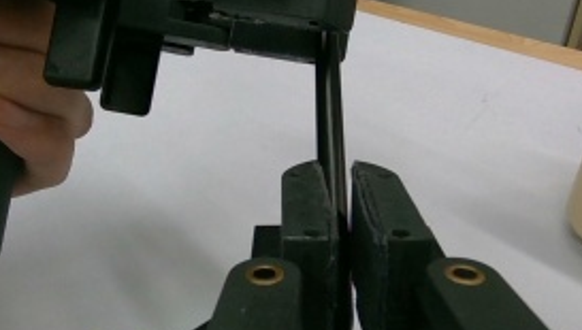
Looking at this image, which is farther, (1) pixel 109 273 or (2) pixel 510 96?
(2) pixel 510 96

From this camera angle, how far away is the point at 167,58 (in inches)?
17.99

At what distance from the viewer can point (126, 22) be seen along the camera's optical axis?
16.5cm

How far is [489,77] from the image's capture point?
0.38 metres

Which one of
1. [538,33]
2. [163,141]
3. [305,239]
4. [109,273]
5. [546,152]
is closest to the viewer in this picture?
[305,239]

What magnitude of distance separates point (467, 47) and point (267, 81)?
7.58 inches

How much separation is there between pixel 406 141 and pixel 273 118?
0.326 feet

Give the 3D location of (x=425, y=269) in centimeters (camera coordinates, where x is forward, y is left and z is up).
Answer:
(7.4, -2.2, -1.7)

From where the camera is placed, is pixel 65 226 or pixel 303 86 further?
pixel 303 86

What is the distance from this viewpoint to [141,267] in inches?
9.24

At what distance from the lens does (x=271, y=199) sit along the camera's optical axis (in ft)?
0.90

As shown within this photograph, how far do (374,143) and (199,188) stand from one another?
12.0 centimetres

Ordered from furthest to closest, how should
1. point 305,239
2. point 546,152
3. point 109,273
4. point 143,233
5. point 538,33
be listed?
1. point 538,33
2. point 546,152
3. point 143,233
4. point 109,273
5. point 305,239

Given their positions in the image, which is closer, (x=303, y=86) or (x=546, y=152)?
(x=546, y=152)

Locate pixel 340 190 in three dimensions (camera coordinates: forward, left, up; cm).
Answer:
(9.8, -1.0, -0.5)

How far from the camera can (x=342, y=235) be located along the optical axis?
0.304ft

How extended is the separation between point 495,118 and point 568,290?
155mm

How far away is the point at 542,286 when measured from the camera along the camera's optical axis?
0.685 feet

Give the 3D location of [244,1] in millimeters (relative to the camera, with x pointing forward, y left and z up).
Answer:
(121, 12, 43)

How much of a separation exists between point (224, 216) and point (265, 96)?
145 mm

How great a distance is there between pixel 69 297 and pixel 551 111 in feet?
1.09

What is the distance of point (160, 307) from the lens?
8.40 inches

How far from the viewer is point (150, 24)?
0.17 metres
